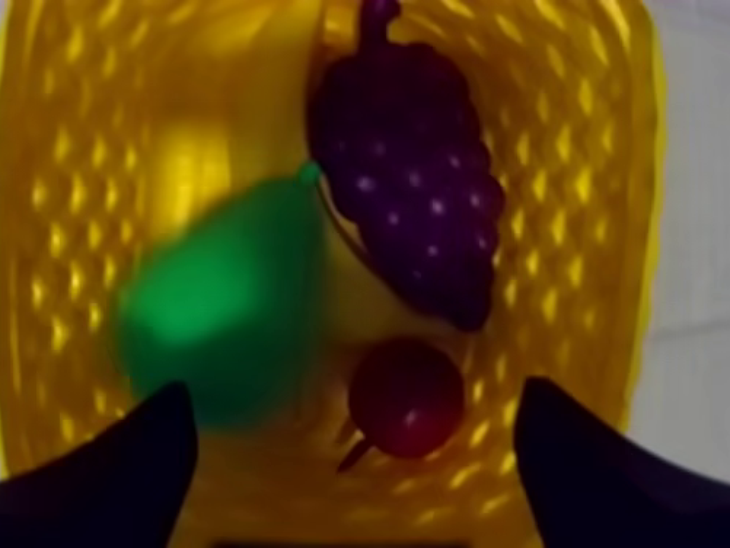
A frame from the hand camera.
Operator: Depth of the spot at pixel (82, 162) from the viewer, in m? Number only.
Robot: 0.150
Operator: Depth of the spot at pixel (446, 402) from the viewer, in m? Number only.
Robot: 0.201
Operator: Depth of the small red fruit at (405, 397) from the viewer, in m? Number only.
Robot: 0.199
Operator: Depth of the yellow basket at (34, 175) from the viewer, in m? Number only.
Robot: 0.129
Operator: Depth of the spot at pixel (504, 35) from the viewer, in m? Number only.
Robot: 0.187
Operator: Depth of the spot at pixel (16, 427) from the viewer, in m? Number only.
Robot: 0.123
